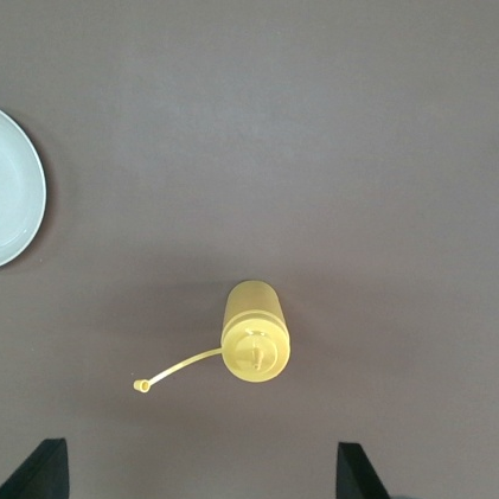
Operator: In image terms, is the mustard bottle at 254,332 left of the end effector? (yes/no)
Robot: no
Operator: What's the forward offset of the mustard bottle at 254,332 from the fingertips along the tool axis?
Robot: Estimated 24.2 centimetres.
